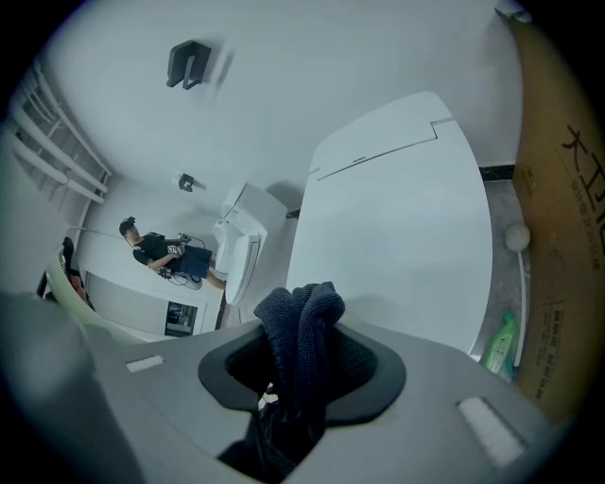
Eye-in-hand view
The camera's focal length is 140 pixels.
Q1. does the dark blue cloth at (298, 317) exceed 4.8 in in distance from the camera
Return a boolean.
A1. false

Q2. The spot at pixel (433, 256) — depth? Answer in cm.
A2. 14.4 cm

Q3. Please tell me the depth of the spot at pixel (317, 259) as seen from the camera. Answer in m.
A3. 0.305 m

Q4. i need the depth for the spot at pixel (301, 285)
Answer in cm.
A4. 31.8 cm

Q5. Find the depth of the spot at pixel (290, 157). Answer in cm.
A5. 68.9 cm

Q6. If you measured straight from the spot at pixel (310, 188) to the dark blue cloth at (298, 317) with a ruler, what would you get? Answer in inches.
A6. 15.2 in

